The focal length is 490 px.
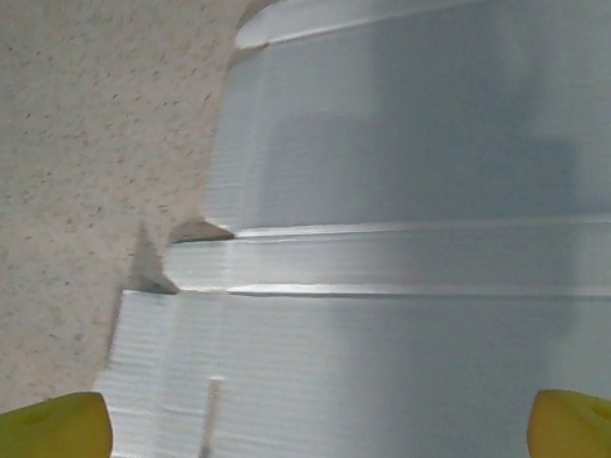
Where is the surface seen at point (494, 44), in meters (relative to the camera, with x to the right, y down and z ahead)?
(0.098, -0.095, 0.252)

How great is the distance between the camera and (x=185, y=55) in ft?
1.14

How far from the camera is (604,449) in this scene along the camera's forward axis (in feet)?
0.23

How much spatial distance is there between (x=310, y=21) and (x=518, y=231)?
18.4cm

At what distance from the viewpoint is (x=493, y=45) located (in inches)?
9.92

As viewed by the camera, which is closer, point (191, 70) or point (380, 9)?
point (380, 9)

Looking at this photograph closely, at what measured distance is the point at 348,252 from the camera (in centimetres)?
24.5

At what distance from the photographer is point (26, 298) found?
327 mm

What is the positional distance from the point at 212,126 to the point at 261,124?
3.6cm

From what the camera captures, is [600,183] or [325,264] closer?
[600,183]

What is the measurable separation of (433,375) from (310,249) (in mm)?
87

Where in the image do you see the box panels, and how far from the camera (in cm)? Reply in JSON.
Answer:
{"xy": [409, 168], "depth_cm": 24.7}

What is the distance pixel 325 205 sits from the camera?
25.9 cm

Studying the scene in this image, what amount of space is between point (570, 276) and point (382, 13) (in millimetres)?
182

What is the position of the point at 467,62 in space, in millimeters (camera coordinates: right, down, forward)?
(84, -87, 255)

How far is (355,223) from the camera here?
24.9 centimetres

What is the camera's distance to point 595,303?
194 mm
